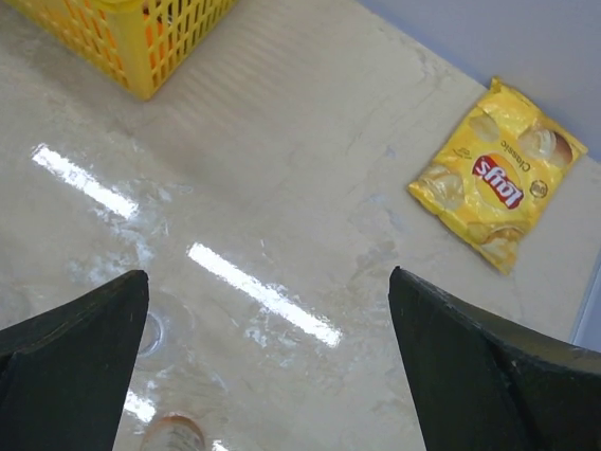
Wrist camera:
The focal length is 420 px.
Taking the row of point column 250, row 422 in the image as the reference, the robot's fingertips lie above it.
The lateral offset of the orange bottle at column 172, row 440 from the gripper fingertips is 8.7 centimetres to the left.
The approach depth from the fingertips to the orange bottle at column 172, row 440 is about 0.7 centimetres.
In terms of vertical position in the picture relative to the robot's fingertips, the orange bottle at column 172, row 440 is further down.
